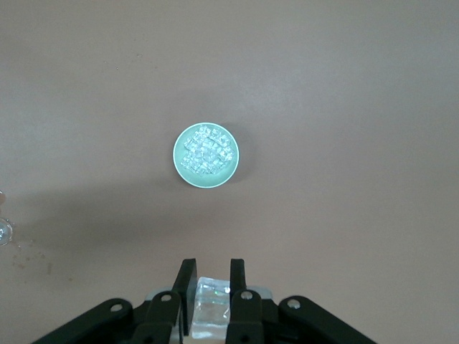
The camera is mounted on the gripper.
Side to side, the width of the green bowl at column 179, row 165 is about 13.9 centimeters.
